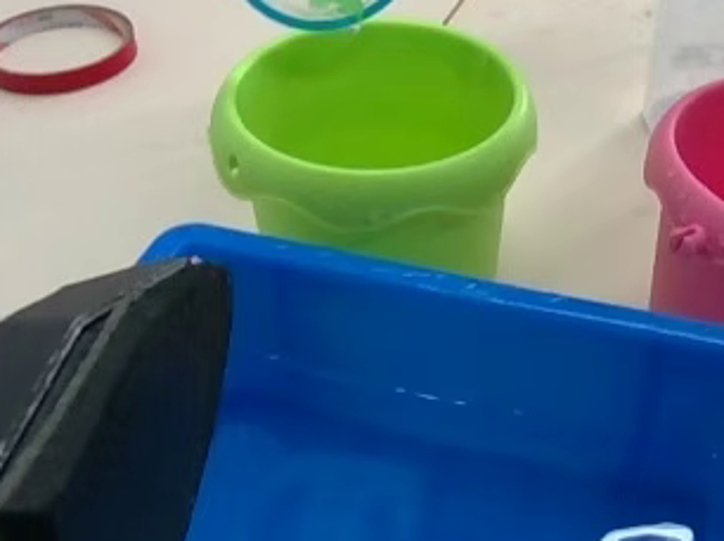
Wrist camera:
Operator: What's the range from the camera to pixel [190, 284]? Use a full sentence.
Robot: From the look of it, pixel [190, 284] is 8.8 centimeters from the camera.
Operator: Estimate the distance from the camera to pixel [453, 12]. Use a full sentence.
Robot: From where the picture was taken, pixel [453, 12] is about 59.7 centimeters away.
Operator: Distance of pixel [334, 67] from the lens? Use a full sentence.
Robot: The camera's distance to pixel [334, 67] comes out to 37.7 centimeters.
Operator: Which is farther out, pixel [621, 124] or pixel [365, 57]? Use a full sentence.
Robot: Of pixel [621, 124] and pixel [365, 57], the one farther from the camera is pixel [621, 124].
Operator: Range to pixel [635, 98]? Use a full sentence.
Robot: From where the picture was taken, pixel [635, 98] is about 50.8 centimeters away.
